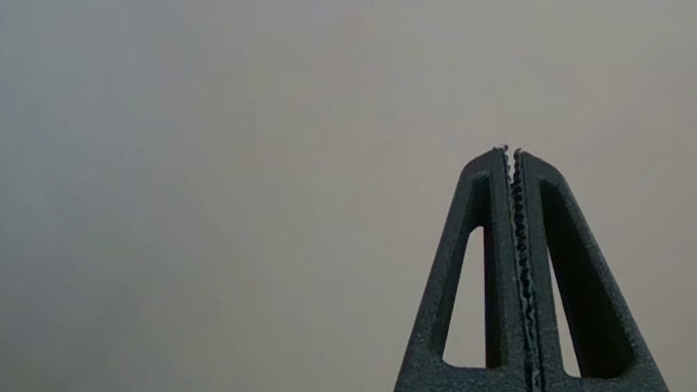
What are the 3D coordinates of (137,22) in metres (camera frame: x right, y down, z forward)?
(-0.155, -0.129, 0.516)

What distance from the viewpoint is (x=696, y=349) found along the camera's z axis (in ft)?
2.20

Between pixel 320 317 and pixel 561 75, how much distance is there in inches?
13.64

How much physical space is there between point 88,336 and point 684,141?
2.044 ft

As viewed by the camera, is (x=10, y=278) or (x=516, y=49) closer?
(x=516, y=49)

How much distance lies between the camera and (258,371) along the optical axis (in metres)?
0.74

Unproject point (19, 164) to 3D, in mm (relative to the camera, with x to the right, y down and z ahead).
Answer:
(-278, -27, 603)

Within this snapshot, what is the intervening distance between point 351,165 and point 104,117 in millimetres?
204

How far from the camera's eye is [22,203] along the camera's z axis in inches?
24.75

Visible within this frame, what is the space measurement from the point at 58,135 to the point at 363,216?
0.862ft

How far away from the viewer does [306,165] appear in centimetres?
57.5

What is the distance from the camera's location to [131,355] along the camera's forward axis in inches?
29.12

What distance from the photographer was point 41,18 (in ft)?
1.71

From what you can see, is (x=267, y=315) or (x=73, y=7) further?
(x=267, y=315)

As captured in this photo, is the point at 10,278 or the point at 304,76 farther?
the point at 10,278

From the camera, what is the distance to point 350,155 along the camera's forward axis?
0.56 metres

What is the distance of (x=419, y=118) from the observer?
53.7 centimetres

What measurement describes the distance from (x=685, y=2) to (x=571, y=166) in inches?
6.31

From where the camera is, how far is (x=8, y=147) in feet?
1.95

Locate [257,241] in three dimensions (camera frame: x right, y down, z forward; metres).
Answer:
(-0.083, 0.043, 0.629)

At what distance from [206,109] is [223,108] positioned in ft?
0.04
